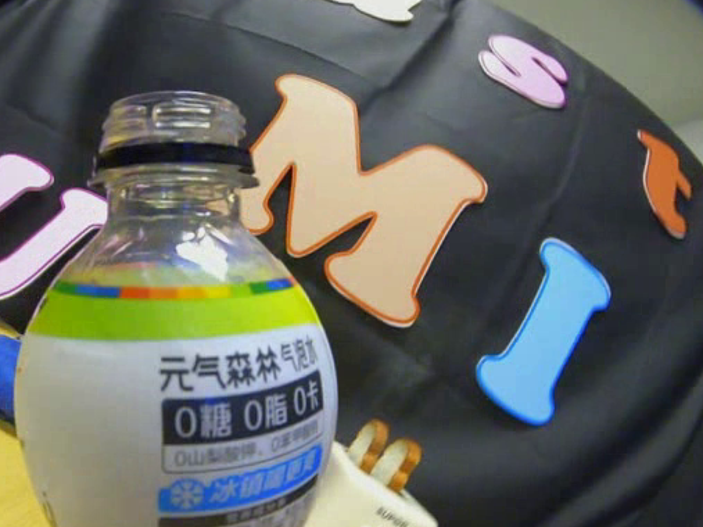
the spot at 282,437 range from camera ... 6 cm
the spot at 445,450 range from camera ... 45 cm
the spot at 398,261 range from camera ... 51 cm
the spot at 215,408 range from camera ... 6 cm
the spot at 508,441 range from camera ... 46 cm
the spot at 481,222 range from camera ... 55 cm
